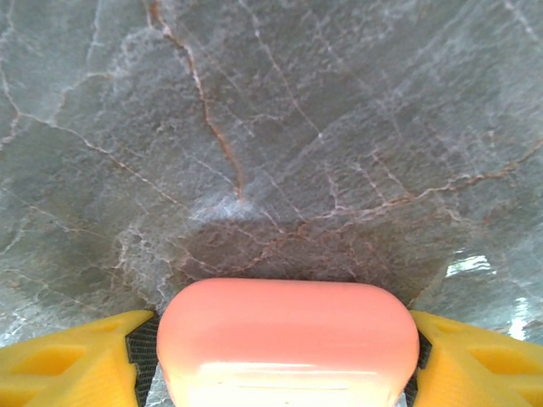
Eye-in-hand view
What's the camera's distance to the surface at [176, 211]?
Options: 23.7 centimeters | 13.1 centimeters | 4.0 centimeters | 7.2 centimeters
7.2 centimeters
So how far away from us is the salmon-pink charging case near [288, 339] in this picture?
Options: 12.0 centimeters | 6.9 centimeters | 3.9 centimeters
6.9 centimeters
I'm checking: the surface at [93, 132] further than 4 centimeters from the camera?
Options: No | Yes
Yes
Tell me the distance from the camera to the surface at [145, 149].
Options: 4.5 centimeters | 6.4 centimeters
6.4 centimeters
Find the distance between the surface at [93, 132] and the salmon-pink charging case near [288, 339].
Options: 1.3 centimeters | 11.7 centimeters | 2.7 centimeters | 5.6 centimeters
5.6 centimeters
Depth estimate for the surface at [327, 289], please.
Options: 7.6 centimeters | 1.7 centimeters | 3.6 centimeters | 16.2 centimeters
7.6 centimeters
